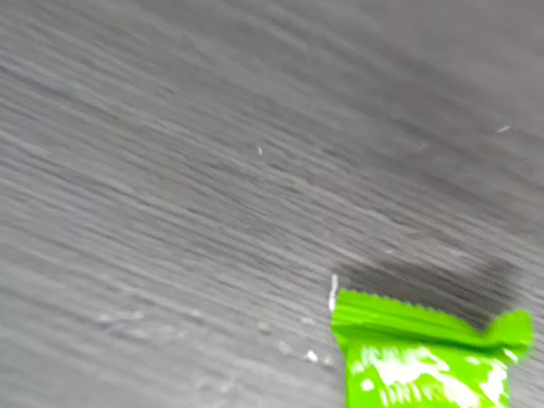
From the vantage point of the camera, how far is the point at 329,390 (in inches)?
5.81

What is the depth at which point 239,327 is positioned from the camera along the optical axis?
15.1cm

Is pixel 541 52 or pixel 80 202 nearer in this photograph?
pixel 541 52

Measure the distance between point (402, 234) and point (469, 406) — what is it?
47mm

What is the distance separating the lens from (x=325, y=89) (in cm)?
14.4

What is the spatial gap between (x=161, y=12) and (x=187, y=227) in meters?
0.05

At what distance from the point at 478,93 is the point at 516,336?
0.204ft

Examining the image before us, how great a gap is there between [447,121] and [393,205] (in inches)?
1.02

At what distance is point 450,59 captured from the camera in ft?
0.45

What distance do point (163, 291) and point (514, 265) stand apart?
96mm

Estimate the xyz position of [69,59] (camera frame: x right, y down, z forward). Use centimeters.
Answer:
(-4.6, -3.2, 15.6)

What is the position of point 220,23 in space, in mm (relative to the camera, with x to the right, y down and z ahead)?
(-10, -42, 148)

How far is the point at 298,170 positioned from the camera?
0.15 metres

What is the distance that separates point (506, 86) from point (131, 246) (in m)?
0.11

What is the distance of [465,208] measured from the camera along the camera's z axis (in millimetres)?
137

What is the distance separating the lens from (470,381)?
0.412 ft

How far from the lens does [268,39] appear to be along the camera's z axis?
0.15m

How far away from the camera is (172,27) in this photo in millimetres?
151

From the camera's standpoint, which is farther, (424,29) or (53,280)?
(53,280)

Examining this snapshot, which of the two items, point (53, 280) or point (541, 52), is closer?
point (541, 52)

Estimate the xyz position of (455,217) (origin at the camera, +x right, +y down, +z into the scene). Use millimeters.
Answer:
(50, 3, 138)
